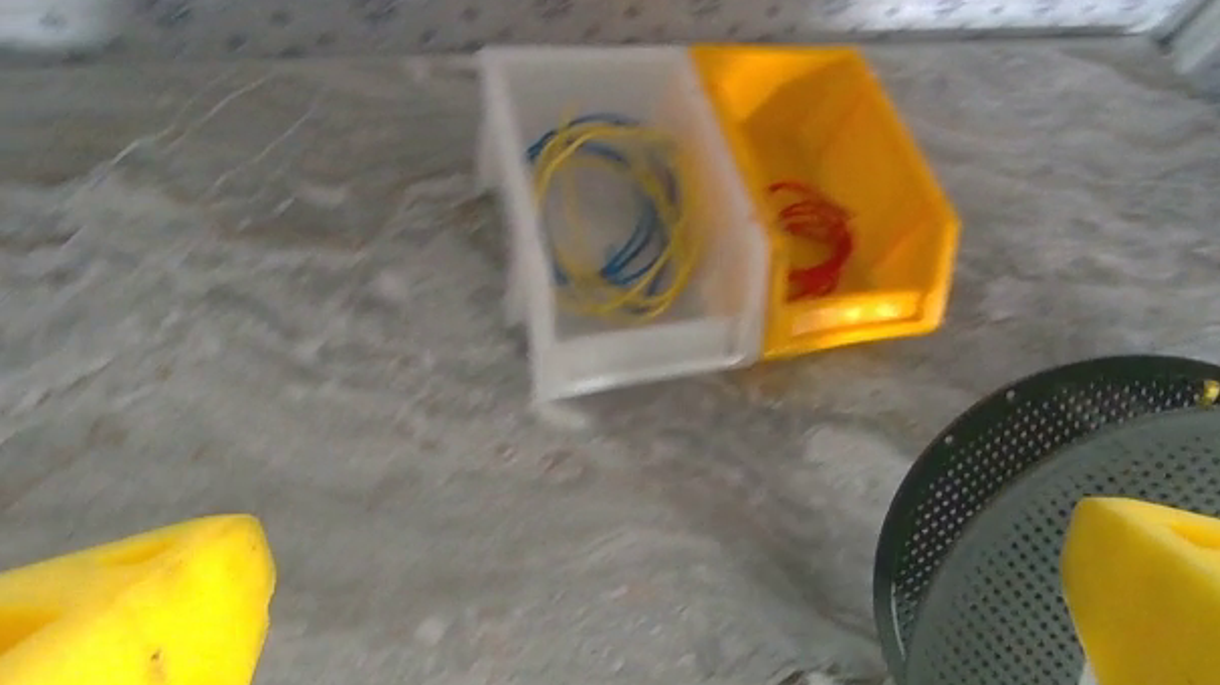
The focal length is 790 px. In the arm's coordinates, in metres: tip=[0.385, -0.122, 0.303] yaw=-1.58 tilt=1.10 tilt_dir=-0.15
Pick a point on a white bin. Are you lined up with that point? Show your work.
White bin: at (640, 357)
Going straight down, the gripper lands: below the picture
Gap right in the picture ~ 0.056 m
Gap up in the picture ~ 0.162 m
Picture right, in the arm's axes = (cos(yaw), sin(yaw)) = (cos(-1.58), sin(-1.58)) = (-0.009, -1.000)
Picture up, in the arm's axes = (-sin(yaw), cos(yaw)) = (1.000, -0.009)
Move = gap right * picture right + gap up * picture up = 0.056 * (-0.009, -1.000) + 0.162 * (1.000, -0.009) = (0.161, -0.057) m
New position = tip + move = (0.385, -0.122) + (0.161, -0.057) = (0.546, -0.179) m
Distance to move = sqrt(0.161**2 + (-0.057)**2) = 0.171 m
Lined up (within 0.02 m)? 0.171 >= 0.02, so no
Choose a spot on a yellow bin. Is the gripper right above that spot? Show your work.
Yellow bin: at (906, 202)
Going straight down, the gripper lands: below the picture
Gap right in the picture ~ 0.209 m
Gap up in the picture ~ 0.273 m
Picture right, in the arm's axes = (cos(yaw), sin(yaw)) = (cos(-1.58), sin(-1.58)) = (-0.009, -1.000)
Picture up, in the arm's axes = (-sin(yaw), cos(yaw)) = (1.000, -0.009)
Move = gap right * picture right + gap up * picture up = 0.209 * (-0.009, -1.000) + 0.273 * (1.000, -0.009) = (0.271, -0.211) m
New position = tip + move = (0.385, -0.122) + (0.271, -0.211) = (0.656, -0.333) m
Distance to move = sqrt(0.271**2 + (-0.211)**2) = 0.343 m
Lined up (within 0.02 m)? 0.343 >= 0.02, so no
